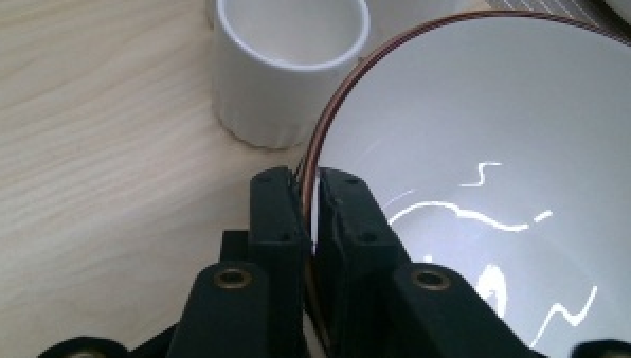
Relative to the camera, the top bowl at <517, 164> sits at a depth of 193 millimeters.
The spot at pixel <399, 291> sits 72 millimeters from the camera.
The 3D distance between the spot at pixel <289, 32> and the spot at pixel <399, 291> comes to 180 millimeters.
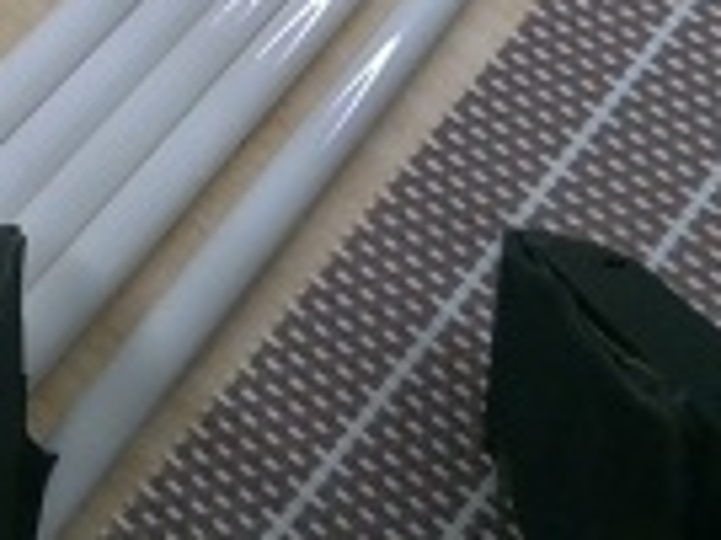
Relative to the camera, the white chopsticks at <205, 2> sits at a depth of 122 millimeters.
The spot at pixel <109, 34> sits 120 millimeters from the camera.
The 3D distance between the spot at pixel <226, 446> and the white chopsticks at <205, 2> comes to 47 millimeters.
